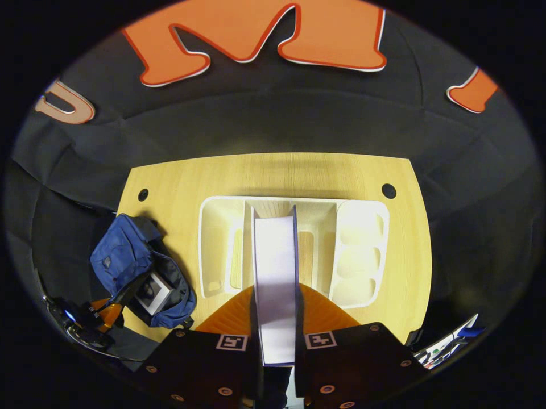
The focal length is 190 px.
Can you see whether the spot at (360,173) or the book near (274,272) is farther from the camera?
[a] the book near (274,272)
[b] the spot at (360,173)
b
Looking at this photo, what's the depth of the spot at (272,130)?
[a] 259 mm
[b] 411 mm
b
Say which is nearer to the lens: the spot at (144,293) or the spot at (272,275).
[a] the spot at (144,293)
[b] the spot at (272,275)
b
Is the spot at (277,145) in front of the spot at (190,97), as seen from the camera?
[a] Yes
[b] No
b
